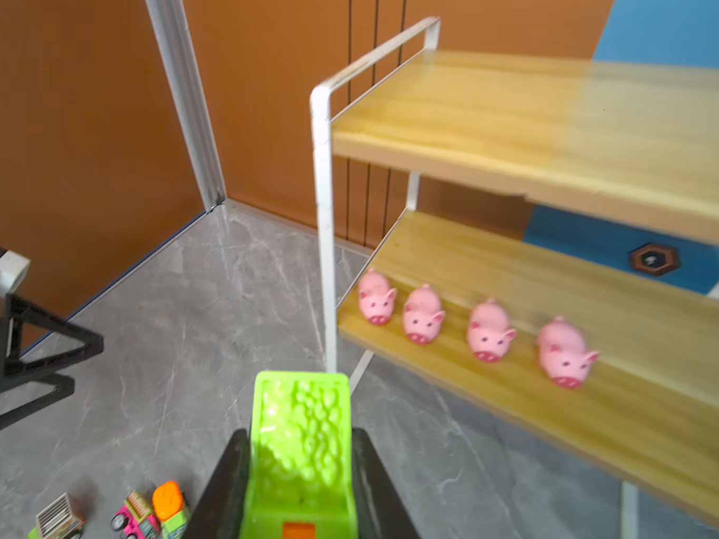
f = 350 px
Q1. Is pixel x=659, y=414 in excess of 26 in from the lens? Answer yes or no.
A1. No.

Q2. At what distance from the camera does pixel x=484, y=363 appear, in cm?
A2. 31.4

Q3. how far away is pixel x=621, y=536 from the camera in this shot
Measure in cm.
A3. 39.2

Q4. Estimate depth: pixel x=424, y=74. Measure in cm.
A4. 29.2

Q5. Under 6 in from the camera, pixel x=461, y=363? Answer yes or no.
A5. No.

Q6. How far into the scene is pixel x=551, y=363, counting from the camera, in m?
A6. 0.300

